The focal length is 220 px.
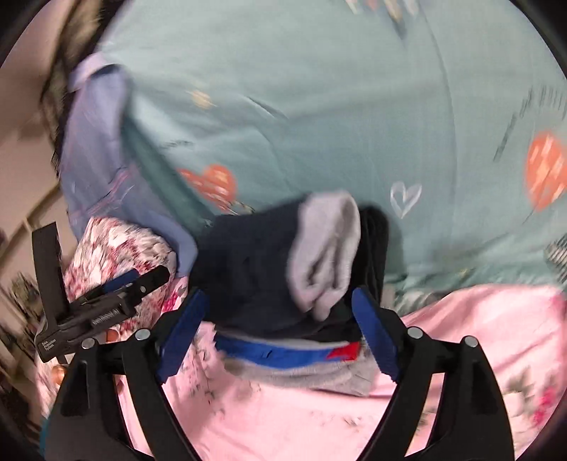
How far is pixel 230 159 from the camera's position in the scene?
0.319 metres

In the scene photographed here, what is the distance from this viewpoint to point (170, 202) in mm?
463

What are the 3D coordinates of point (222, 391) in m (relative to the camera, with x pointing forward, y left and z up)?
(0.301, 0.105, -0.286)

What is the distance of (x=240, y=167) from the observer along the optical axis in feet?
1.059

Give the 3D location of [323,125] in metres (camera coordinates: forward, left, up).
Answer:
(0.229, -0.049, 0.122)

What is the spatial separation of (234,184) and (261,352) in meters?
0.259

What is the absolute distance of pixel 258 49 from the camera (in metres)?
0.187

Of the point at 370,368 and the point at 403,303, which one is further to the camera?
the point at 403,303

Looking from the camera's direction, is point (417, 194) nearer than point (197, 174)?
Yes

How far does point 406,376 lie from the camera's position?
2.03 inches

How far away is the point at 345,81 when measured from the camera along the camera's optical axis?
0.598ft

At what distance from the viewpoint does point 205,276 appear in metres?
0.279

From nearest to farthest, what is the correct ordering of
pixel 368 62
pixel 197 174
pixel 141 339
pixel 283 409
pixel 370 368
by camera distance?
1. pixel 141 339
2. pixel 368 62
3. pixel 370 368
4. pixel 283 409
5. pixel 197 174

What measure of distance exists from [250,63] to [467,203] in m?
0.317

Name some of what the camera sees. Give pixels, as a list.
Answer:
- pink cloth (508, 337)

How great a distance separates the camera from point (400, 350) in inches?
2.67

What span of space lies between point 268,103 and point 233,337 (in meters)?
0.303

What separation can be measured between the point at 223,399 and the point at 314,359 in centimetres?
21.3
